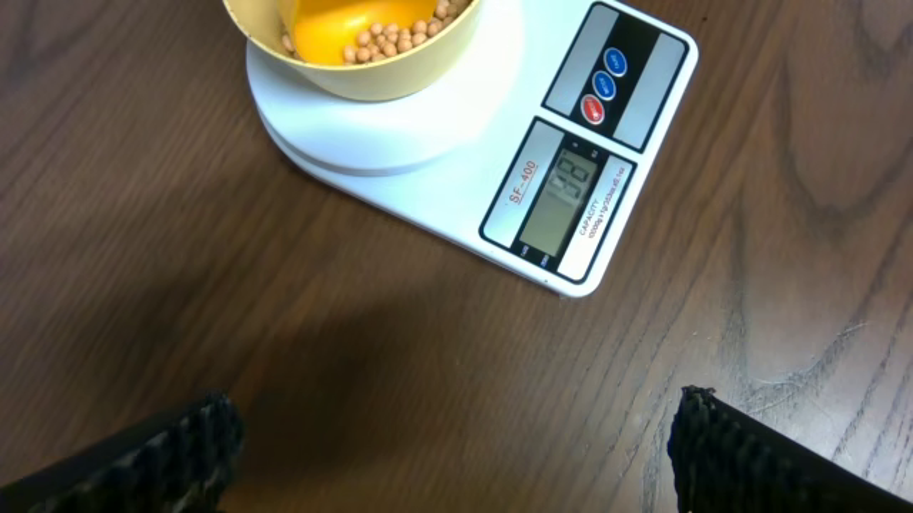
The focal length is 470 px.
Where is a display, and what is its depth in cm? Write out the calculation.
Location: (568, 183)
Edges: (538, 248), (581, 157)
Span in the image = sqrt((581 - 538)^2 + (248 - 157)^2) = 101 px
True span ≈ 5.0 cm
Distance from the camera = focal length * true span / span in the image = 470 * 5.0 / 101 = 23.3 cm
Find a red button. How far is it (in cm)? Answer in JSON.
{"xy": [591, 106], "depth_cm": 23.0}
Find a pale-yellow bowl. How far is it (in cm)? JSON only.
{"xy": [381, 80], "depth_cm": 19.4}
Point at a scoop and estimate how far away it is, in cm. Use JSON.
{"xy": [324, 23], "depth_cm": 21.4}
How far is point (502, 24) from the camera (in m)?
0.229
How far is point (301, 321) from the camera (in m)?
0.239
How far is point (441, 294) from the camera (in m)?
0.235
